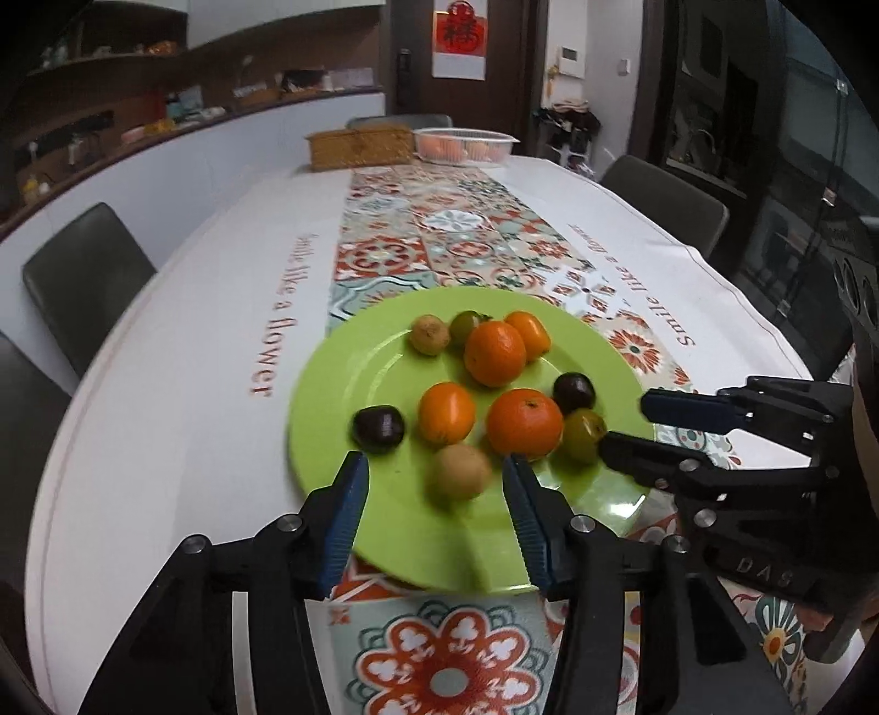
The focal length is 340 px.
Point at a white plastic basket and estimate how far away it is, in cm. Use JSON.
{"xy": [456, 147], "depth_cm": 66.5}
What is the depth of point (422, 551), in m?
0.133
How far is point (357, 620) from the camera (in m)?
0.122
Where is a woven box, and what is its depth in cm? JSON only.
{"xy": [379, 145], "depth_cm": 66.3}
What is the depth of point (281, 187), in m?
0.601
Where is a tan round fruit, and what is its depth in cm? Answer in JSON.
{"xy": [462, 472], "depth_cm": 15.0}
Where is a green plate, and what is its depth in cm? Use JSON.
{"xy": [465, 549], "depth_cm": 13.5}
